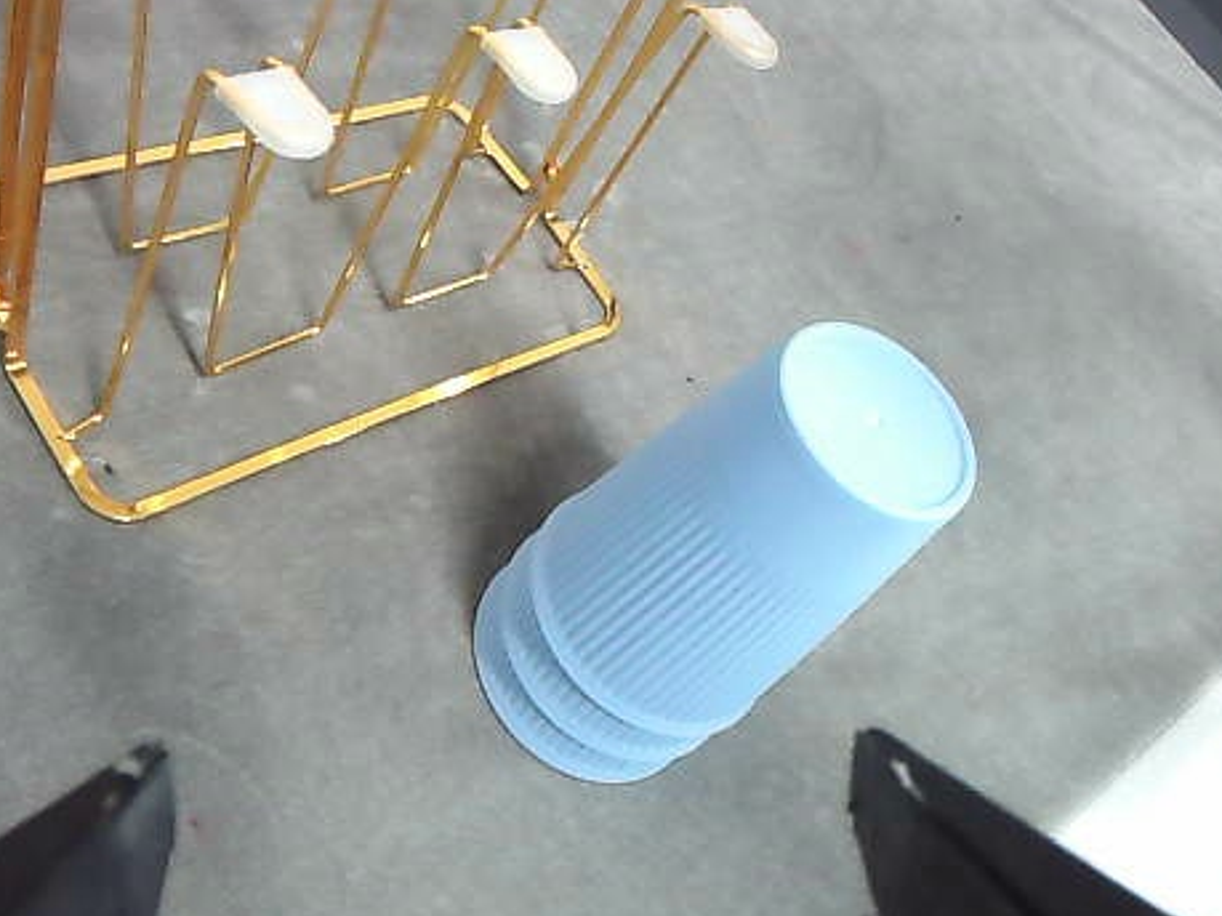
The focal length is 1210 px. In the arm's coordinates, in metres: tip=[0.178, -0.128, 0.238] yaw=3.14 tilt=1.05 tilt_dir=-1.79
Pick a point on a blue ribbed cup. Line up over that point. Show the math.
Blue ribbed cup: pixel (712, 560)
Going straight down, the gripper lands: below the image
Gap right in the image ≈ 0.091 m
Gap up in the image ≈ 0.113 m
Image right, in the arm's axes = (cos(yaw), sin(yaw)) = (cos(3.14), sin(3.14)) = (-1.000, 0.002)
Image up, in the arm's axes = (-sin(yaw), cos(yaw)) = (-0.002, -1.000)
Move = gap right * image right + gap up * image up = 0.091 * (-1.000, 0.002) + 0.113 * (-0.002, -1.000) = (-0.091, -0.113) m
Goal = tip + move = (0.178, -0.128) + (-0.091, -0.113) = (0.087, -0.241) m
Length of the move = sqrt((-0.091)^2 + (-0.113)^2) = 0.145 m
Already lined up (within 0.02 m)? 0.145 >= 0.02, so no
